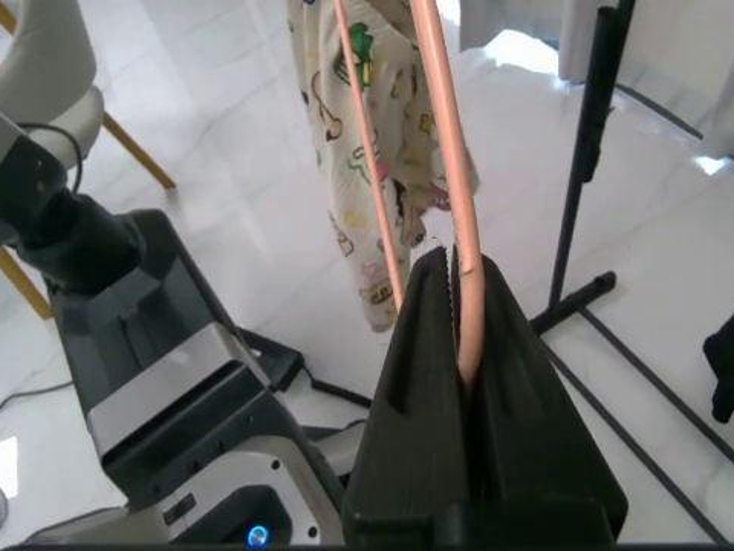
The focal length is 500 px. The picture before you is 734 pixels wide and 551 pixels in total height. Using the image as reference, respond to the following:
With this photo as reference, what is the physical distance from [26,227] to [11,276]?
3.844 feet

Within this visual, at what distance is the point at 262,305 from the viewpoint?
1382mm

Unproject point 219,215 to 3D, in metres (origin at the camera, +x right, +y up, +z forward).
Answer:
(-0.468, 0.195, 1.636)

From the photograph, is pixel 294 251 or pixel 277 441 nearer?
pixel 277 441

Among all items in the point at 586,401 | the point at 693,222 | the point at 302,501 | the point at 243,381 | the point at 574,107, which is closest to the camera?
the point at 302,501

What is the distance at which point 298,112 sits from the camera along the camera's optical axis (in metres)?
1.86

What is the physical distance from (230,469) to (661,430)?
939mm

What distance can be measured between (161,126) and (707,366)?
200.7 centimetres

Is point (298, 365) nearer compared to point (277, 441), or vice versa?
point (277, 441)

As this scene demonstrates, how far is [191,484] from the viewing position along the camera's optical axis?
0.42 metres

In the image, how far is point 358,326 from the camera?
1.28 m

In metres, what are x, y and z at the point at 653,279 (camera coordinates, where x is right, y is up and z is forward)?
(0.729, -0.009, 1.193)

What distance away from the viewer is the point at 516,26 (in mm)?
1727

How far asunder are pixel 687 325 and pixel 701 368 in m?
0.11

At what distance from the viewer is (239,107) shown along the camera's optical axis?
1.96 m

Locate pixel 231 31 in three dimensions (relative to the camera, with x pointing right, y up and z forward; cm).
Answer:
(-61.9, 112.9, 233.6)

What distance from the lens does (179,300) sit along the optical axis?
51.5 centimetres

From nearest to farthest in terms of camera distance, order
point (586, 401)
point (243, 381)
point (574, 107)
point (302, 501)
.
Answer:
point (302, 501), point (243, 381), point (586, 401), point (574, 107)

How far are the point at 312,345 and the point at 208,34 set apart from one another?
1.80 m

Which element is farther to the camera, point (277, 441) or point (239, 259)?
point (239, 259)

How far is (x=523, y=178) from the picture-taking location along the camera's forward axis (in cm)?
146.9

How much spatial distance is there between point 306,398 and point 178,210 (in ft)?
2.84

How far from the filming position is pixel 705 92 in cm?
136.0
